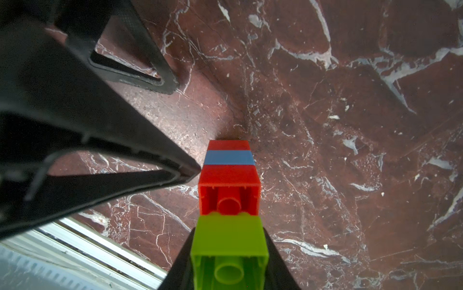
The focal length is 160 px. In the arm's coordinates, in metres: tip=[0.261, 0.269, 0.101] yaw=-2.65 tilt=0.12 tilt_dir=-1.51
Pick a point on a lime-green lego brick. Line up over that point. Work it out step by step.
Lime-green lego brick: pixel (229, 254)
Where the gripper would land: (228, 235)
Offset right in the picture ≈ -0.001 m
Offset up in the picture ≈ 0.019 m (as if seen from straight overhead; perspective puts the point's pixel below the landing spot)
Picture right, in the arm's axes = (cos(yaw), sin(yaw)) = (cos(-2.65), sin(-2.65)) = (-0.882, -0.472)
Picture up, in the arm's axes = (-sin(yaw), cos(yaw)) = (0.472, -0.882)
Move = offset right × picture right + offset up × picture up = -0.001 × (-0.882, -0.472) + 0.019 × (0.472, -0.882) = (0.010, -0.016) m
Target = tip + move = (0.261, 0.269) + (0.010, -0.016) = (0.271, 0.253) m
Distance to move = √(0.010² + (-0.016)²) = 0.019 m
Lined up before moving (within 0.02 m)? 0.019 < 0.02, so yes
